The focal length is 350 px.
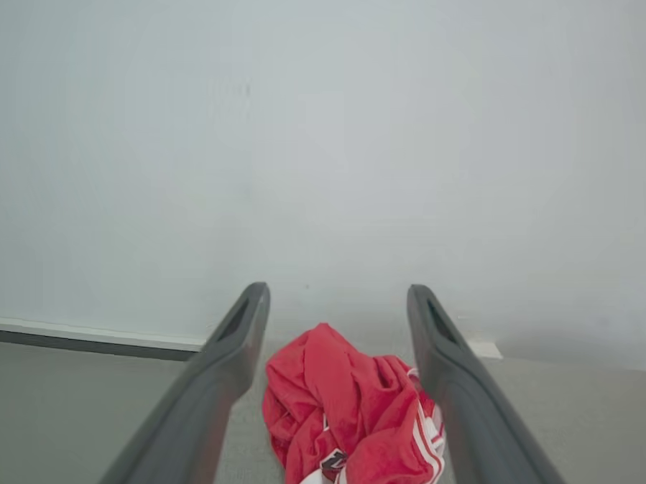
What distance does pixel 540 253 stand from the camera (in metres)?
0.598

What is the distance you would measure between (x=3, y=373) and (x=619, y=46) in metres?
1.197

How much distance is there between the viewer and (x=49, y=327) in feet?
2.450

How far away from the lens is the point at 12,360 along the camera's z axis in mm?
742

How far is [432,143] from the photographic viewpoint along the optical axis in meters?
0.521

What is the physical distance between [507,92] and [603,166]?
202 mm

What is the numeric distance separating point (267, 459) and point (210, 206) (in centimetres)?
39.7

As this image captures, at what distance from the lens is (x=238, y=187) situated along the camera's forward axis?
573mm

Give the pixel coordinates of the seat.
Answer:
[603,431]

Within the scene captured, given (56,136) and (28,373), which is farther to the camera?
(28,373)

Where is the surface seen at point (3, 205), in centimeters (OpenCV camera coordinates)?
(-53.6, -6.1, 61.1)

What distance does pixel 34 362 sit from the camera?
748 mm

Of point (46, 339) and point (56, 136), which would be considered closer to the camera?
point (56, 136)

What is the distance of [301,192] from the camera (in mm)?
572

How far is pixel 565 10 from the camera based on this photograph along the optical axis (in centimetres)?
42.7

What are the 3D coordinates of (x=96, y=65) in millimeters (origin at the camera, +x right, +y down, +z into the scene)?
(-301, -234, 496)

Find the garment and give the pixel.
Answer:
[344,409]

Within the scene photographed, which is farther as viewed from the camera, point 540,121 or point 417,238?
point 417,238

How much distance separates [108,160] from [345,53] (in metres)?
0.387
